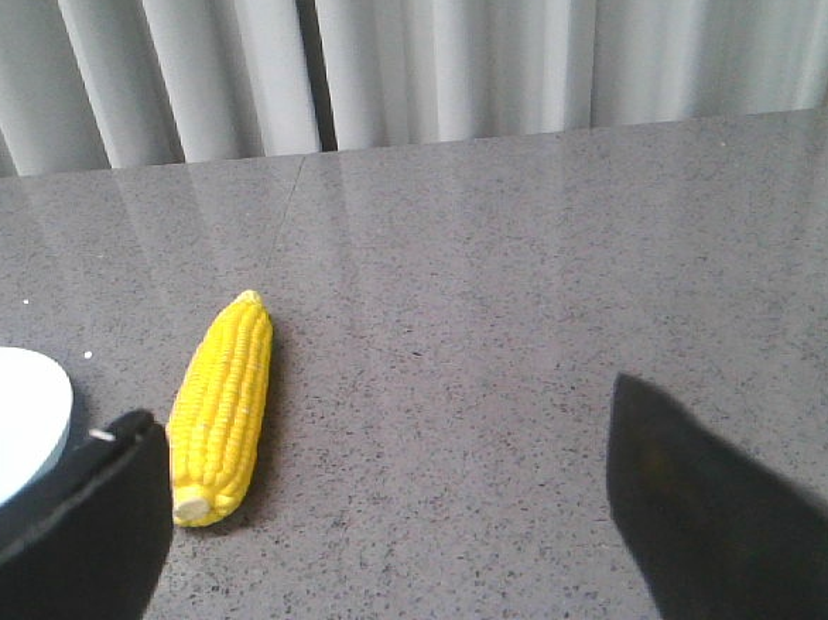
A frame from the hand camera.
Sideways distance, fingertips to the plate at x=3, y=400? I need it in metres. Answer in a sentence.
Answer:
Taken left-right from the claw, the plate is located 0.246 m left.
Looking at the image, is the cob situated on the gripper's left or right? Answer in a sentence.
Answer:
The cob lies to the gripper's left.
Along the approach direction, how far must the gripper still advance to reach the plate? I need it in metres. Answer in a sentence.
Answer:
Depth-wise, along the approach, the plate lies in front of the fingers by 0.291 m.
